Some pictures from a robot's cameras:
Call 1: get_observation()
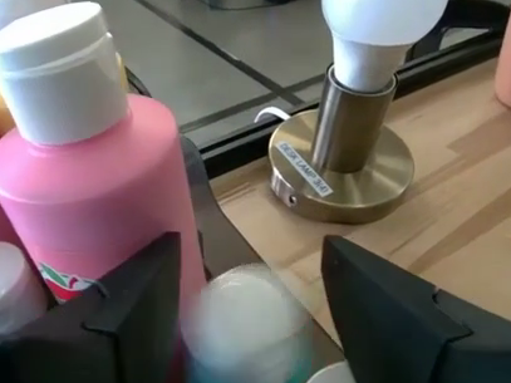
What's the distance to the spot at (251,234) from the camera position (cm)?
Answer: 26 centimetres
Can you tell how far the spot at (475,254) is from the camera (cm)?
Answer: 25 centimetres
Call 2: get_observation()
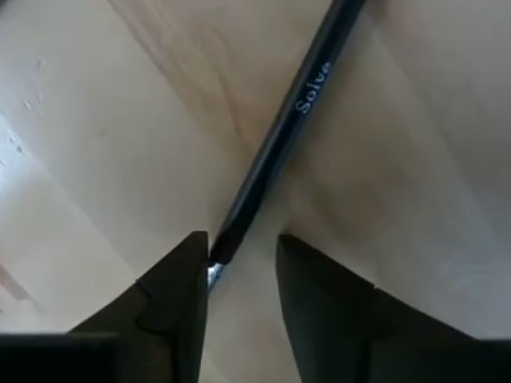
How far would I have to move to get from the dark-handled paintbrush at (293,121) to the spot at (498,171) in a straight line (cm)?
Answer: 5 centimetres
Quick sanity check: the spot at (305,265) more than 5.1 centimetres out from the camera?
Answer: yes
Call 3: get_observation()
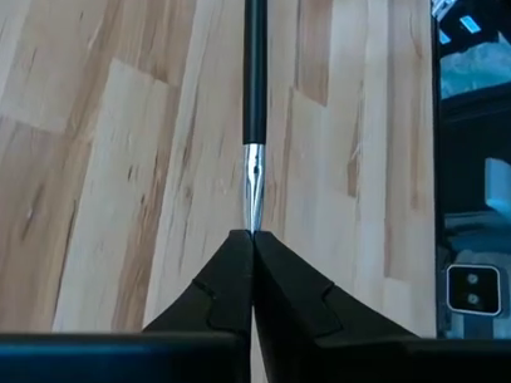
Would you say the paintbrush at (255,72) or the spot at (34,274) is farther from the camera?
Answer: the spot at (34,274)
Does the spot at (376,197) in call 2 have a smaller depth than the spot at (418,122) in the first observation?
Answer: yes
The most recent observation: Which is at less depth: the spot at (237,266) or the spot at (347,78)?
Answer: the spot at (237,266)
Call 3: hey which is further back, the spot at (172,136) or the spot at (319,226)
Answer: the spot at (319,226)
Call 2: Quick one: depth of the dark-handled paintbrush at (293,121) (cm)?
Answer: 9 centimetres
